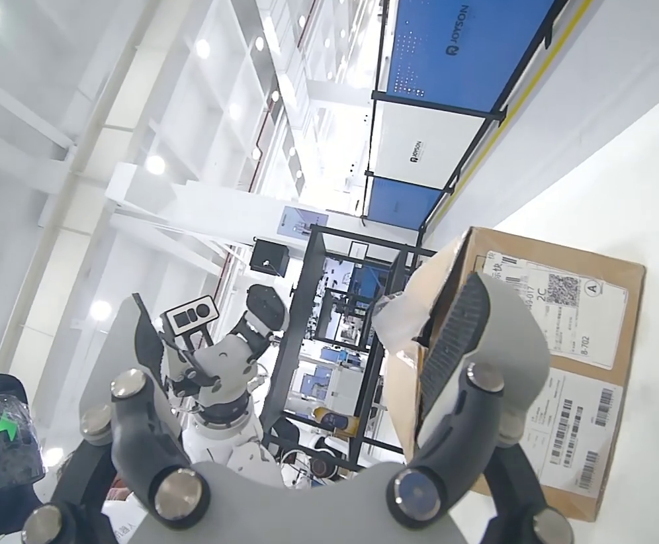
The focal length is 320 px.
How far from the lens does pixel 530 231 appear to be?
1.772 feet

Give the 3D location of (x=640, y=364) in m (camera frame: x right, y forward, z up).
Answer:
(0.263, 0.267, -0.079)

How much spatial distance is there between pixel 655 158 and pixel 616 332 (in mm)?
174

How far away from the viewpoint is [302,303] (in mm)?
1189

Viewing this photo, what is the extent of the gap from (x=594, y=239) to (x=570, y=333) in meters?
0.15

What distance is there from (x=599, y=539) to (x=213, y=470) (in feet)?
1.20

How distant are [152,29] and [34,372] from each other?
4329 mm

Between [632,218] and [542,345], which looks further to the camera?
[632,218]

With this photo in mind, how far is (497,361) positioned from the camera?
78mm

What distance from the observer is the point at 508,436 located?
0.08 meters

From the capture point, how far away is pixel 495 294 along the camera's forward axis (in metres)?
0.09

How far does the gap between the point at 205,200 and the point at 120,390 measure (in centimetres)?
482.9

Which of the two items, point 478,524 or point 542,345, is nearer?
point 542,345

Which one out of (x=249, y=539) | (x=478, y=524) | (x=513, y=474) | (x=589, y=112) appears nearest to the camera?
(x=249, y=539)

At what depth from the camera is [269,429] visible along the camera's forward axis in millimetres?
1072

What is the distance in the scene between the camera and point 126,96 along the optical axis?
3.59m

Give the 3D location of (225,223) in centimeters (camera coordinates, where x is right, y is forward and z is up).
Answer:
(-148.0, 441.2, 64.9)

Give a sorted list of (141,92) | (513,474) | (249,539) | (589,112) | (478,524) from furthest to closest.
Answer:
(141,92) → (589,112) → (478,524) → (513,474) → (249,539)

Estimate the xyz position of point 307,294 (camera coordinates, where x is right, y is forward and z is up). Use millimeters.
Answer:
(-88, 1244, -95)

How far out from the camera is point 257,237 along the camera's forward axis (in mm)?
4328

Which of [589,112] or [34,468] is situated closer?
[34,468]

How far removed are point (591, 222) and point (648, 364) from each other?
7.25 inches

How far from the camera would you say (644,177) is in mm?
304
